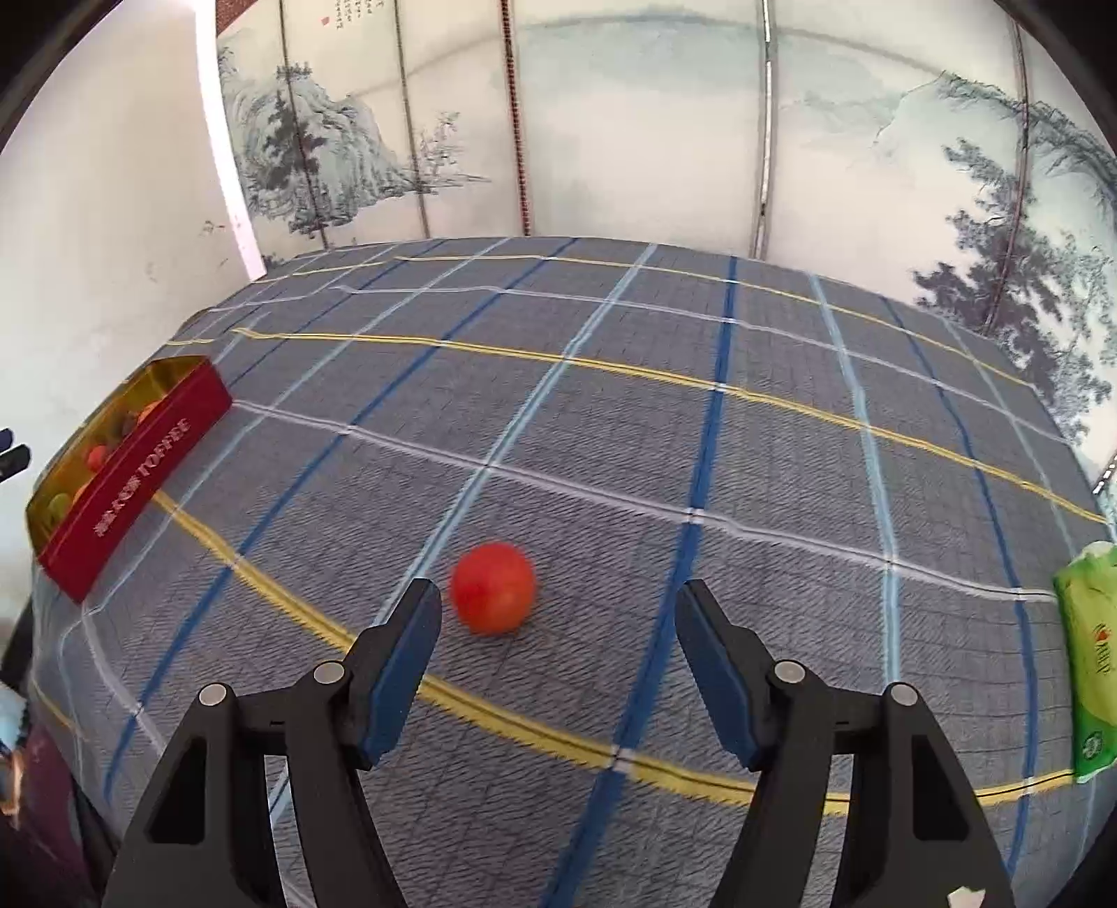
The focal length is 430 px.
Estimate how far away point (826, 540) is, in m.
0.171
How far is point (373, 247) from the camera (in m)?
0.624
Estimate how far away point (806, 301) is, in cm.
36.6
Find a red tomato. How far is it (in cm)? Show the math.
Pixel: (493, 589)
Endpoints: (483, 543), (502, 635)
Size in the image = sqrt((502 - 483)**2 + (635 - 543)**2) = 94 px
Physical size ~ 3.4 cm
Distance = focal length * physical size / size in the image = 430 * 3.4 / 94 = 15.6 cm
